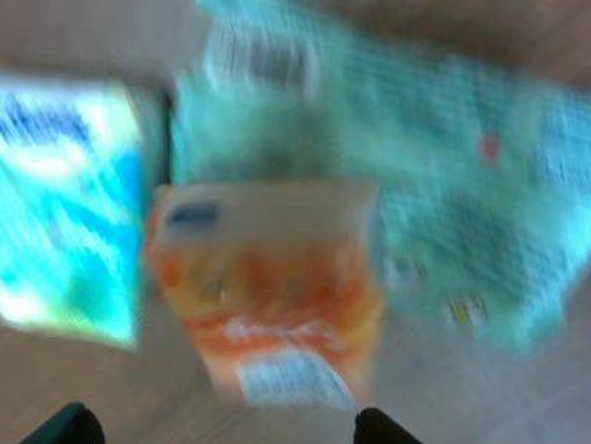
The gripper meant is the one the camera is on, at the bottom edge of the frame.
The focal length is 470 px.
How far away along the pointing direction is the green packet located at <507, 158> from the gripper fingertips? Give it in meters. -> 0.039 meters.
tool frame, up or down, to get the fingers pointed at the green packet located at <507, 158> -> Up.
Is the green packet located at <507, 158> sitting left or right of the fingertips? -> Right.
